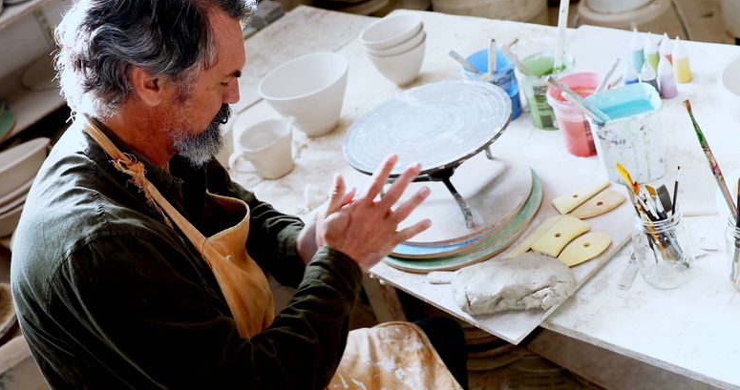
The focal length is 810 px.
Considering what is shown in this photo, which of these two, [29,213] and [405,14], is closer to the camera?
[29,213]

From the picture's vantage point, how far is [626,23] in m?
4.15

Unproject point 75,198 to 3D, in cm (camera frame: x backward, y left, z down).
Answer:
(-156, 55, 1)

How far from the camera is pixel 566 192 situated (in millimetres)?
1998

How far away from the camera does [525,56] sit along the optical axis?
97.9 inches

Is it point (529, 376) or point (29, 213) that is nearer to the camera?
point (29, 213)

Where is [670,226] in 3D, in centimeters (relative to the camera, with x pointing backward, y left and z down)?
(-160, -60, 6)

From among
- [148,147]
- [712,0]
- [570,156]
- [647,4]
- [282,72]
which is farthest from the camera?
[712,0]

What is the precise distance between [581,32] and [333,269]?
1388 mm

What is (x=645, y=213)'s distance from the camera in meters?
1.59

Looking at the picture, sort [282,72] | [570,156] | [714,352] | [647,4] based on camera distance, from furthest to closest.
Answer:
[647,4], [282,72], [570,156], [714,352]

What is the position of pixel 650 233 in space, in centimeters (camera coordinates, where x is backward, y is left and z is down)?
(-160, -56, 8)

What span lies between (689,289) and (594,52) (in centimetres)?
108

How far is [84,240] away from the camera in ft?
4.84

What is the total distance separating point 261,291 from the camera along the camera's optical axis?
6.27 feet

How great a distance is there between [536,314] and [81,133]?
1.02 metres

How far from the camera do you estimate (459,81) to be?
2259 mm

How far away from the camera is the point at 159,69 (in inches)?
63.1

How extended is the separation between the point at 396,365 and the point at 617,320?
1.92ft

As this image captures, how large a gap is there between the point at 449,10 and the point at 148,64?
131 inches

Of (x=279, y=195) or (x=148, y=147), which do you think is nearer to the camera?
(x=148, y=147)

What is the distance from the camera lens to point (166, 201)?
67.8 inches

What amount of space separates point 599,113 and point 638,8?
254 centimetres
